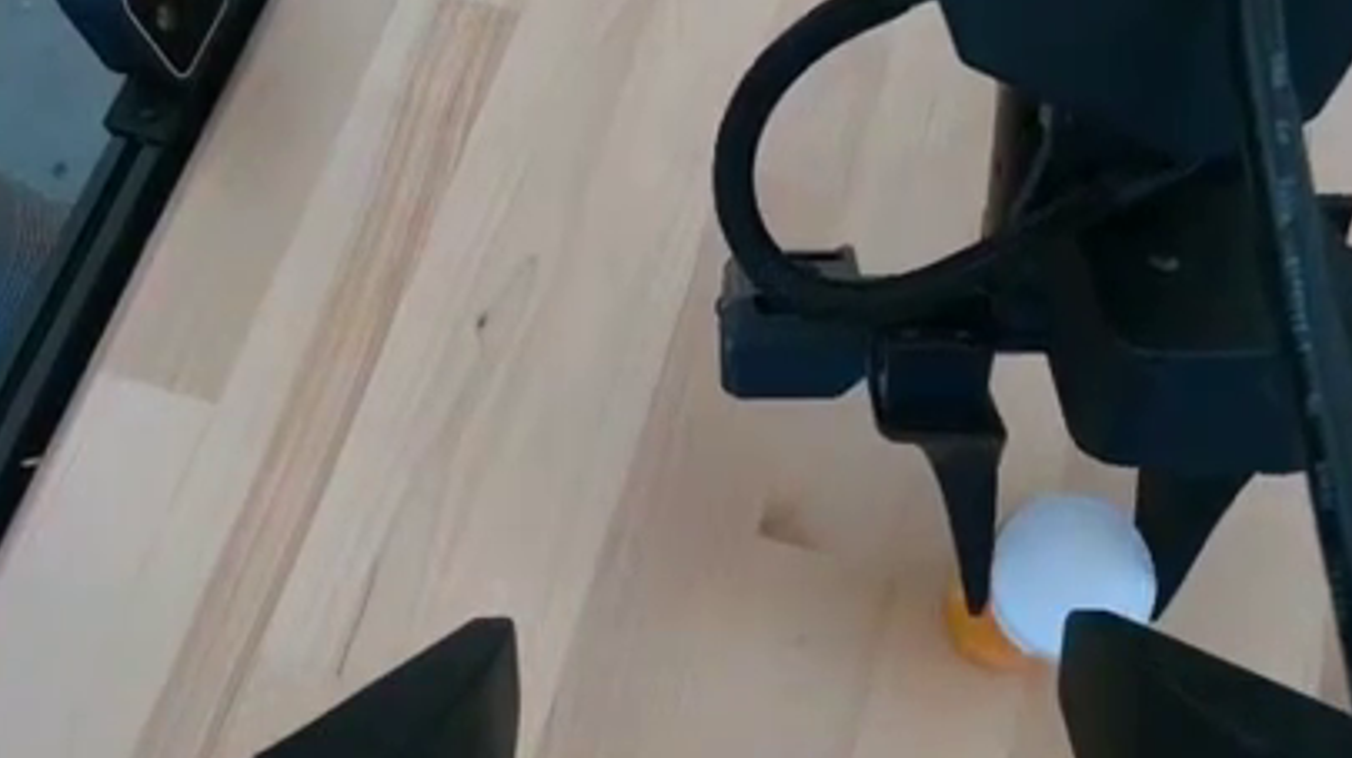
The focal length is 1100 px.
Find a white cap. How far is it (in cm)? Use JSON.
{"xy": [1076, 562], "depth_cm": 28.7}
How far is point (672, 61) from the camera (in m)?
0.41
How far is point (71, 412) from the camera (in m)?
0.37
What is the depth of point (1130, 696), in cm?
9.4
